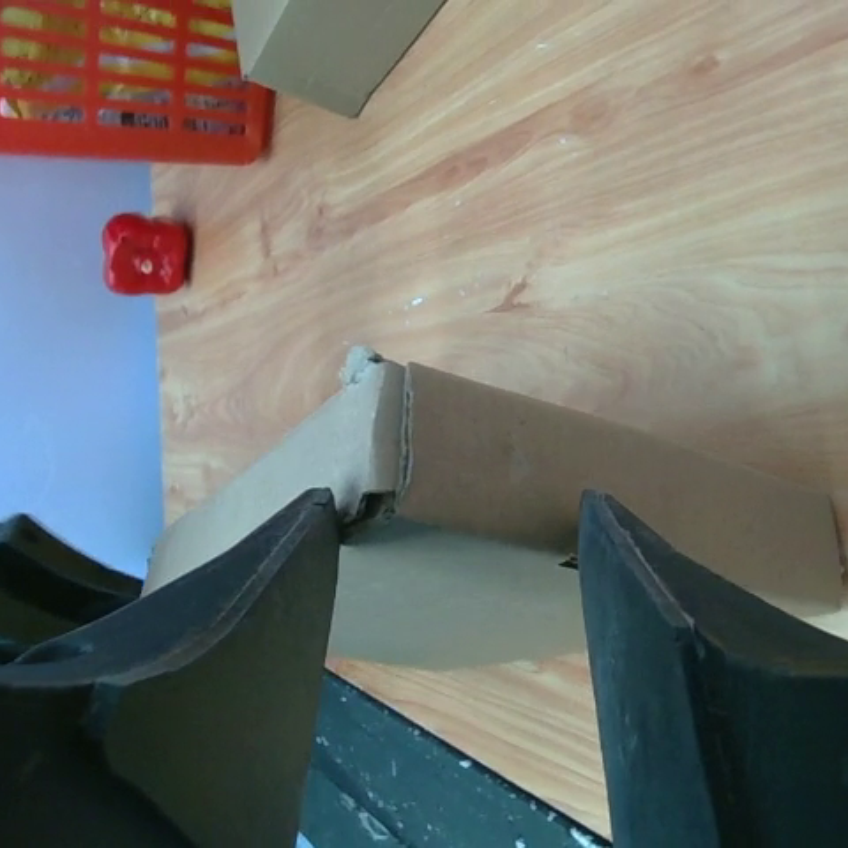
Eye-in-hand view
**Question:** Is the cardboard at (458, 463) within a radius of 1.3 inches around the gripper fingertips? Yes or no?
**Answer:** Yes

